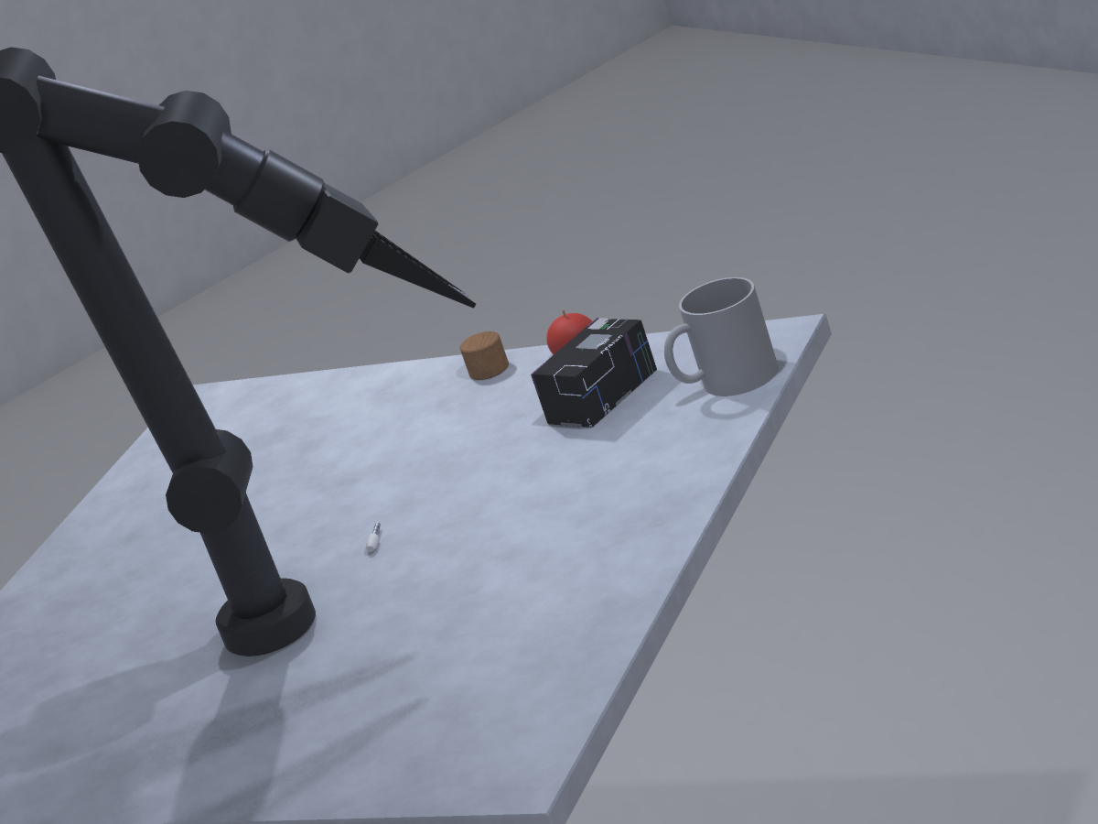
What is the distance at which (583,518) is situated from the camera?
2877 millimetres

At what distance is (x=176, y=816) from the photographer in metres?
2.596

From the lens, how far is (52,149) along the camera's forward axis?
2614 mm

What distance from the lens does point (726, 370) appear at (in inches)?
118.59

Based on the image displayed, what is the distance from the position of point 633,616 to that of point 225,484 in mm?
434

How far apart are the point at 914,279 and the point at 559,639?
2.710 m

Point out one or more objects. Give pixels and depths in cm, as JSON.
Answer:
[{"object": "cylinder", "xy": [484, 355], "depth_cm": 325.1}, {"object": "box", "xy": [594, 372], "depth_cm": 305.8}]

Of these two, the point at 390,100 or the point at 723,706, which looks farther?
the point at 390,100

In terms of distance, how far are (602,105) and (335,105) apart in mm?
662

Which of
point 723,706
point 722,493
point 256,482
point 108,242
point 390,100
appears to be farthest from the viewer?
point 390,100

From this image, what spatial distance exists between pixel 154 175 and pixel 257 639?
20.48 inches

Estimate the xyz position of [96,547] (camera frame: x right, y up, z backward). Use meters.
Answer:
(-0.528, -0.157, -3.182)

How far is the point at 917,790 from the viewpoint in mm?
3786

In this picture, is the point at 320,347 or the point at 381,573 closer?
the point at 381,573

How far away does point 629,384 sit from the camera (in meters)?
3.107

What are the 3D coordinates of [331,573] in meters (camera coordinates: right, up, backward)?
(-0.234, -0.174, -2.941)

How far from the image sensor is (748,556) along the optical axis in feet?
14.773

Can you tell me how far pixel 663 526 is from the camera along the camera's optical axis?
110.54 inches
